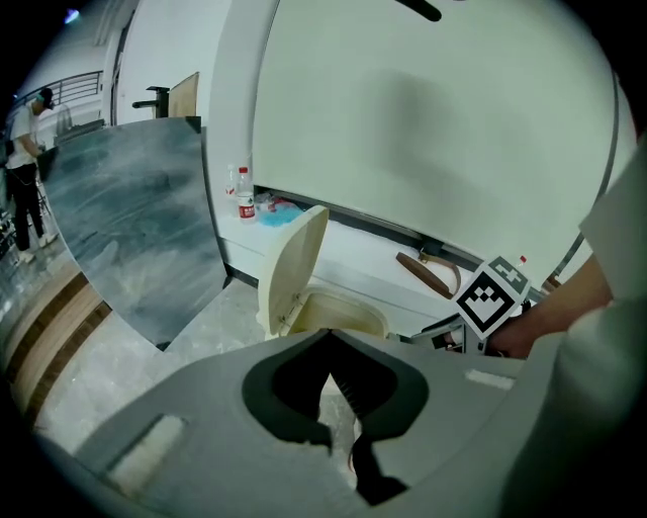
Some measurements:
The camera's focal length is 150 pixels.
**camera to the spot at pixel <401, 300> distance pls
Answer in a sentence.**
The distance from the camera to the spot at pixel <401, 300> is 51 centimeters.

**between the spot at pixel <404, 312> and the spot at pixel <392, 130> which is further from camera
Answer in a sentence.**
Out of the spot at pixel <404, 312> and the spot at pixel <392, 130>, the one further from the camera is the spot at pixel <404, 312>.

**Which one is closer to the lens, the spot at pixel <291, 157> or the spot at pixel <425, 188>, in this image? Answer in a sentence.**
Of the spot at pixel <291, 157> and the spot at pixel <425, 188>, the lower depth value goes to the spot at pixel <425, 188>.

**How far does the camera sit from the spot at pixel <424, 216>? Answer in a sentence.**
The depth of the spot at pixel <424, 216> is 51 centimeters.

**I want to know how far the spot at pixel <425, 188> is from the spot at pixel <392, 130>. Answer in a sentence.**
The straight-line distance between the spot at pixel <425, 188> and the spot at pixel <392, 130> is 23 centimeters.

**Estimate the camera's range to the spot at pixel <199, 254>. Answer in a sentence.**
The distance between the lens and the spot at pixel <199, 254> is 53 centimeters.

